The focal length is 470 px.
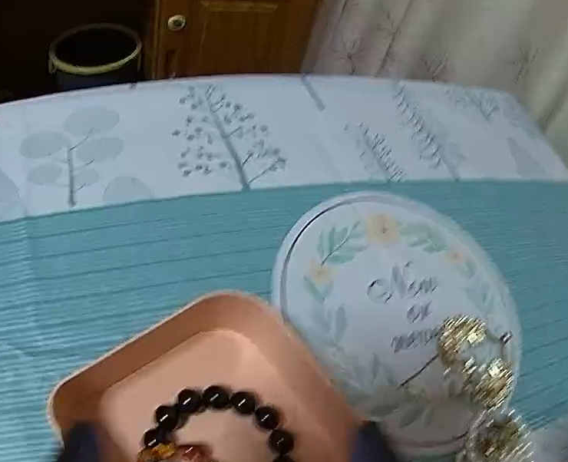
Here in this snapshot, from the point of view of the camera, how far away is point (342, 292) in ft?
1.063

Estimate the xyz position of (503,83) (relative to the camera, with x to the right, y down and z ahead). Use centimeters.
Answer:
(33.1, -23.1, 63.5)

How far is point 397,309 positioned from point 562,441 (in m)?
0.179

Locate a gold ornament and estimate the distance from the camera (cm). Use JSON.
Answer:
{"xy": [462, 339], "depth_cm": 32.6}

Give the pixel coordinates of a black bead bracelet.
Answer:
(270, 420)

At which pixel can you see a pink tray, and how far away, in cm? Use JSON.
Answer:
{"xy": [101, 389], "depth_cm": 23.7}

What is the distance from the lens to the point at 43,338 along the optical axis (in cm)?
25.2

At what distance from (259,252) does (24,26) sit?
45.25 inches

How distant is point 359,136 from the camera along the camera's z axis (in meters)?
0.426

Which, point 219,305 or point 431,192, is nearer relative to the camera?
point 219,305

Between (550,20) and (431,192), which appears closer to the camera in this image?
(431,192)

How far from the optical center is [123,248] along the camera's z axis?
30.1cm

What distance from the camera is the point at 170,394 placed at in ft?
0.826

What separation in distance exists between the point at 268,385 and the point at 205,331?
0.050 m

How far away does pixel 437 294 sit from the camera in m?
0.345

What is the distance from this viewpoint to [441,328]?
327 mm

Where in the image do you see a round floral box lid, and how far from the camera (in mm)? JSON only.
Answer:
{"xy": [385, 282], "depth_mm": 338}

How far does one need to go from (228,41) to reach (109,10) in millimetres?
395

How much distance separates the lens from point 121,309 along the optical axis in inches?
10.86

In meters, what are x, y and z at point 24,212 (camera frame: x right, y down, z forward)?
(-0.180, -0.019, 0.298)

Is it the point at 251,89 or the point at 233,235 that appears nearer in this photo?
the point at 233,235
